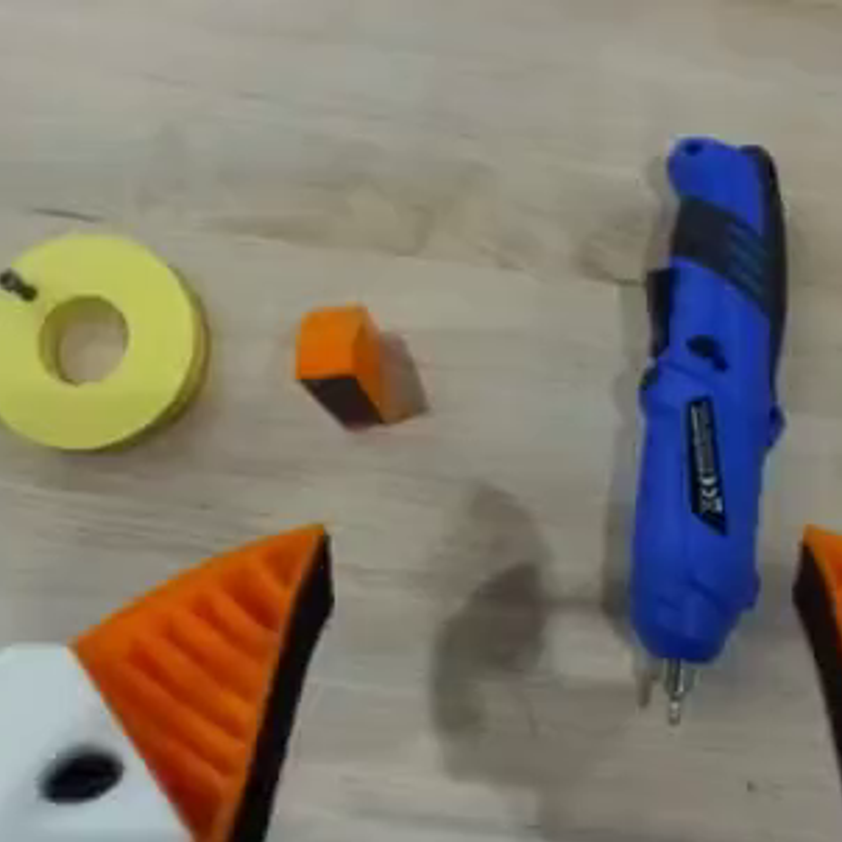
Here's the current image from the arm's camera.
**Question:** What would the blue screwdriver measure tip to tip? Measure in cm.
**Answer:** 20.5

**Question:** Measure the width of the blue screwdriver from the image. Measure in cm.
**Answer:** 5.1

